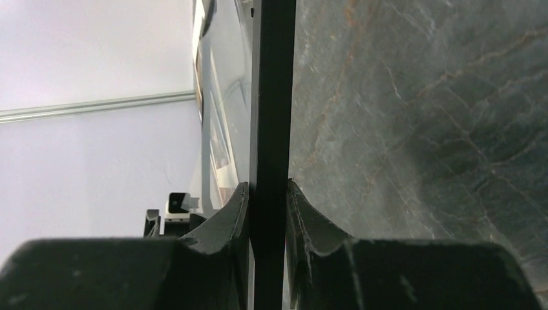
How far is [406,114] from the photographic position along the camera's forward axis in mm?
126

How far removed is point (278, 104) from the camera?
11.4cm

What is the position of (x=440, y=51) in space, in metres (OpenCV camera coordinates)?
(0.064, -0.039, 0.105)

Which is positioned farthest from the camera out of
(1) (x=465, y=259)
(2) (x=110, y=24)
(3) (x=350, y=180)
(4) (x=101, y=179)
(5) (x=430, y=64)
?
(4) (x=101, y=179)

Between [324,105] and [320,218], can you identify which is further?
[324,105]

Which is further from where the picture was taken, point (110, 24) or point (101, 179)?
point (101, 179)

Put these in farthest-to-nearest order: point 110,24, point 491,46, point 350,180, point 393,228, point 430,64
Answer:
point 110,24
point 350,180
point 393,228
point 430,64
point 491,46

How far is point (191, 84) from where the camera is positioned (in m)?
1.025

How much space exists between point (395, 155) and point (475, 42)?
59 mm

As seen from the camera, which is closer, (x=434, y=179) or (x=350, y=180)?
(x=434, y=179)

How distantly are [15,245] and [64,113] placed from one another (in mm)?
434

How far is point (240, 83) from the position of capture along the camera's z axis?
1.280 ft

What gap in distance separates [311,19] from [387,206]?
12.8cm

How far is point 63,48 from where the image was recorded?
0.755 meters

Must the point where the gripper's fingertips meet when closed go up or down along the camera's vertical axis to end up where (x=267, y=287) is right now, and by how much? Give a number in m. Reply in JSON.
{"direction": "down", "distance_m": 0.038}

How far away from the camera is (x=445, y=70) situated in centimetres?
10.5

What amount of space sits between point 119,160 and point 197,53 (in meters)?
0.493

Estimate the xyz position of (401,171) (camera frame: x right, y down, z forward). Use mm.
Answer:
(63, 8, 135)

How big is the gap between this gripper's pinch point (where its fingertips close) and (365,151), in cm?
5.8

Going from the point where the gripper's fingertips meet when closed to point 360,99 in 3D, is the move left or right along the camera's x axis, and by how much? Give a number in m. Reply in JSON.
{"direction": "right", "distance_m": 0.050}

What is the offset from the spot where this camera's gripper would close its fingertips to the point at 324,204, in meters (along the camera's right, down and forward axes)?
(0.041, 0.021, 0.067)

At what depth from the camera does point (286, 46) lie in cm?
11.2

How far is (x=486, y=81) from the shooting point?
9.2cm

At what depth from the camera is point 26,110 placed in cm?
89.8

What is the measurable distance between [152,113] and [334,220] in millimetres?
982

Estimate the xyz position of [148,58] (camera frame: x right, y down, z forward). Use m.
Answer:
(-0.376, -0.296, 0.841)

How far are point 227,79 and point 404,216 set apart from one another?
38.0cm
